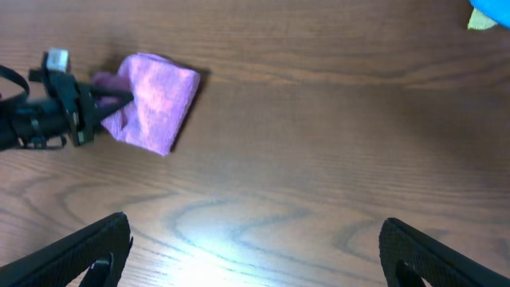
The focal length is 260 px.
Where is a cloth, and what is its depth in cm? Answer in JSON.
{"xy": [162, 83], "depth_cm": 39.6}
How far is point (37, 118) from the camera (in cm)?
32.6
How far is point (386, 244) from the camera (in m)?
0.09
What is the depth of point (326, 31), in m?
0.39
